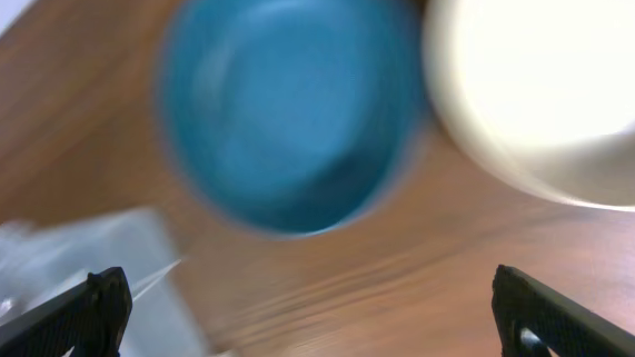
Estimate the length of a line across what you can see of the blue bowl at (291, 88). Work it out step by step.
True span ≈ 24.2 cm
Edge pixels: (159, 96), (423, 96)
Span in pixels = 423 - 159 = 264 px
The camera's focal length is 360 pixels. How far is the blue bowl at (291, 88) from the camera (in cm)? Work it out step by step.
Distance = focal length · true span / span in pixels = 360 · 24.2 / 264 = 33.0 cm
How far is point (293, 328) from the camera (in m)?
0.340
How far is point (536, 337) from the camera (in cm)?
7.8
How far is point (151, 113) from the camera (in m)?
0.363
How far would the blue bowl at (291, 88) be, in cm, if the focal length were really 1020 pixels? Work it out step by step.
Distance = focal length · true span / span in pixels = 1020 · 24.2 / 264 = 93.5 cm
